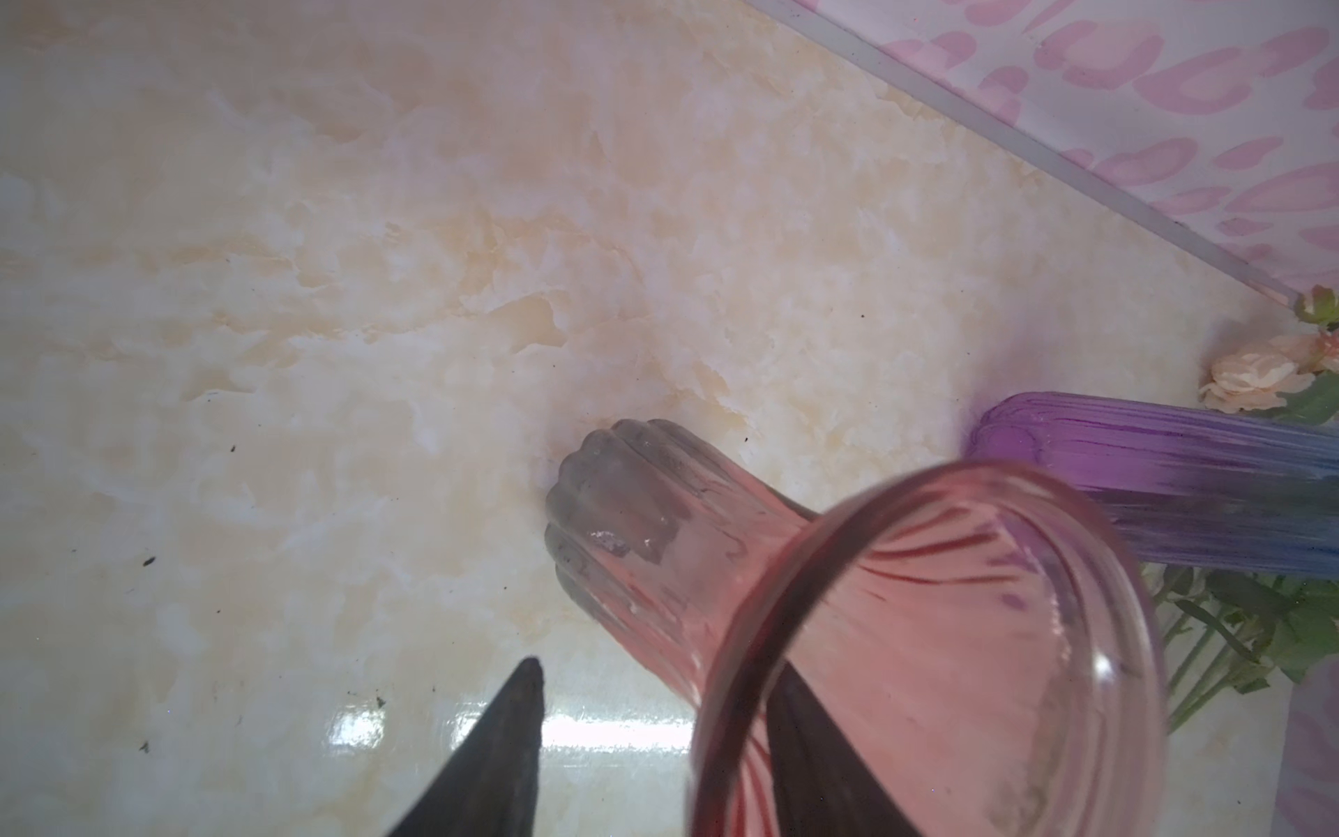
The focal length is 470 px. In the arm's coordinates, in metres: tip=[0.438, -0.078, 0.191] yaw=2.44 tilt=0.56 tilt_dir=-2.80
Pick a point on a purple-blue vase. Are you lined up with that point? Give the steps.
Purple-blue vase: pixel (1183, 495)
Going straight down, the gripper lands at: (550, 517)
Offset right in the picture ≈ 0.325 m
Offset up in the picture ≈ 0.012 m
Picture right, in the arm's axes = (cos(yaw), sin(yaw)) = (cos(2.44), sin(2.44)) = (-0.764, 0.645)
Picture up, in the arm's axes = (-sin(yaw), cos(yaw)) = (-0.645, -0.764)
Move = offset right × picture right + offset up × picture up = 0.325 × (-0.764, 0.645) + 0.012 × (-0.645, -0.764) = (-0.256, 0.200) m
Goal = tip + move = (0.438, -0.078) + (-0.256, 0.200) = (0.182, 0.122) m
Distance to move = √((-0.256)² + 0.200²) = 0.325 m
Lined up (within 0.02 m)? 0.325 ≥ 0.02, so no
